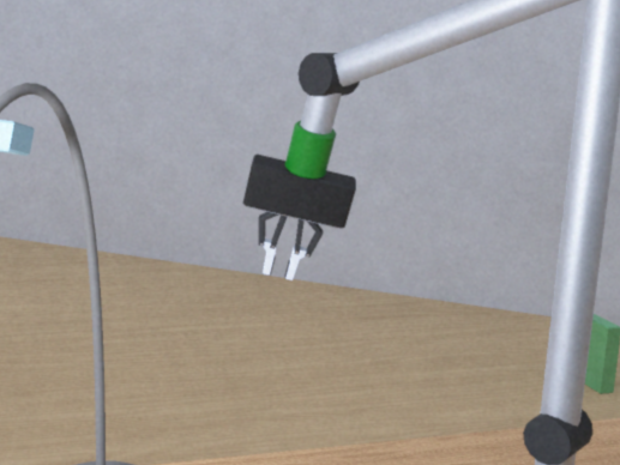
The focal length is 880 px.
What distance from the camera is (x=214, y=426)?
2692 mm

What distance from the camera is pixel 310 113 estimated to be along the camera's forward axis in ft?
3.509

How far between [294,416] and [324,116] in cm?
187.4

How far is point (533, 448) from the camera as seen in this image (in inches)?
37.42

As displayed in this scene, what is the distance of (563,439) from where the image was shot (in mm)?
927

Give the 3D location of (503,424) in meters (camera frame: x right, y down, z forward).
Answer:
(0.607, 0.606, 2.837)

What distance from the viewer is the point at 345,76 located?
1030 millimetres

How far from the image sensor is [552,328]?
0.931 meters

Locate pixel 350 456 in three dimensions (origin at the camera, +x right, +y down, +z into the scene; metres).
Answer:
(0.051, 0.282, 1.124)

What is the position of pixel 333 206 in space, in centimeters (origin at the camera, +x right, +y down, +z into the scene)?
(3.0, -3.3, 112.1)

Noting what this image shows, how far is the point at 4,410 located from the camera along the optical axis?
270.0cm

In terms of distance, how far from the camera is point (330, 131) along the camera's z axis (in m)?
1.087

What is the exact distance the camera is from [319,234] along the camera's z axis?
1153 mm
